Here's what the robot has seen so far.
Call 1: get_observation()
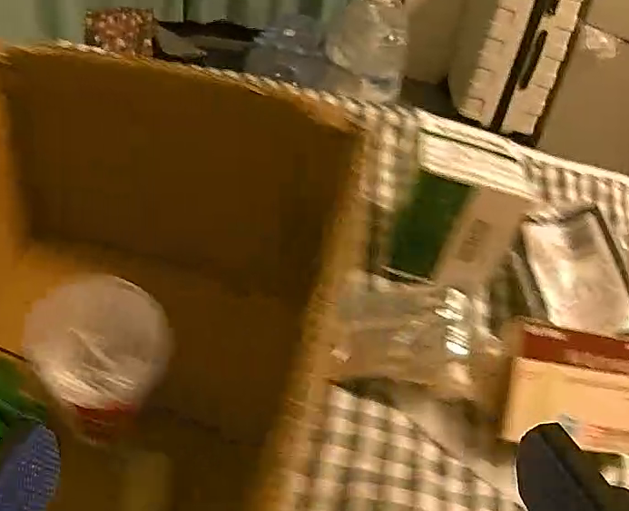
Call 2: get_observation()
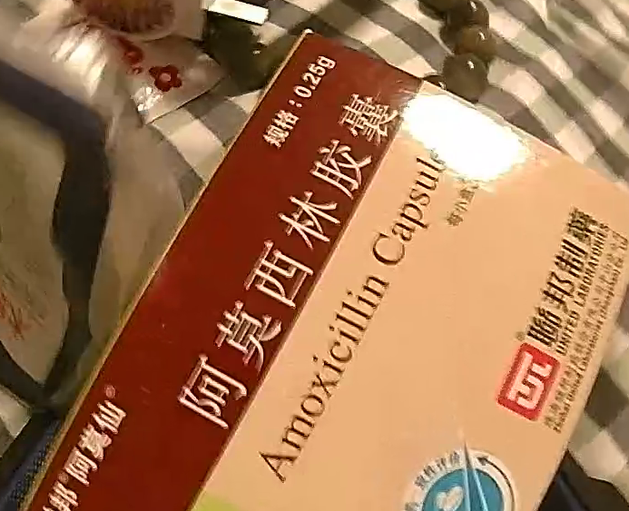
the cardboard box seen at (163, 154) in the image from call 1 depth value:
11.8 inches.
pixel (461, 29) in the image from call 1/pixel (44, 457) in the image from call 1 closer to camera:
Pixel (44, 457) in the image from call 1.
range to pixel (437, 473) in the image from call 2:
2.8 inches.
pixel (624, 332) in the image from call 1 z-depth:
13.7 inches.
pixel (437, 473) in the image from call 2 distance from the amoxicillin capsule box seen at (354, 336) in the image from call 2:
0.9 inches.
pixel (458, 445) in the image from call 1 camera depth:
12.5 inches.
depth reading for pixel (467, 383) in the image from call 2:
2.9 inches.
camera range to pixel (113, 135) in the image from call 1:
11.7 inches.
